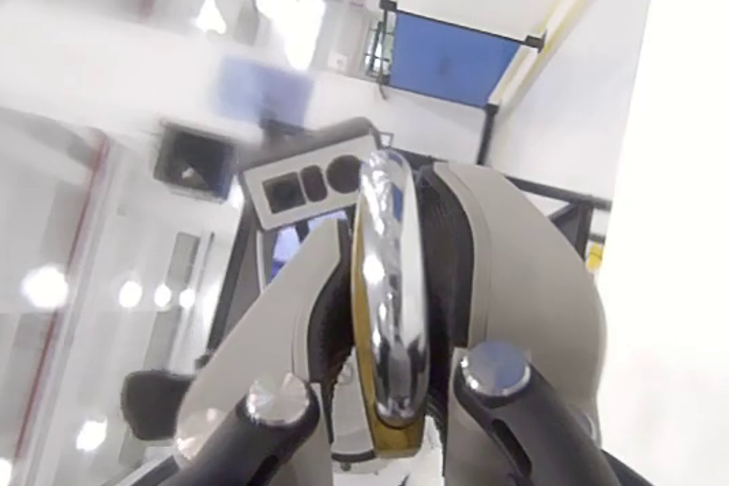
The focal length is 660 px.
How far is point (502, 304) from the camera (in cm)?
10.1
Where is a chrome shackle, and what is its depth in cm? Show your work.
Position in the image: (387, 308)
Edge pixels: (352, 304), (426, 300)
Size in pixels = sqrt((426 - 352)**2 + (304 - 300)**2) = 74 px
Actual size ~ 1.2 cm
Depth = focal length * actual size / size in pixels = 660 * 1.2 / 74 = 10.7 cm
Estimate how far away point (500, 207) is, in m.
0.111
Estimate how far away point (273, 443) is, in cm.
8.3
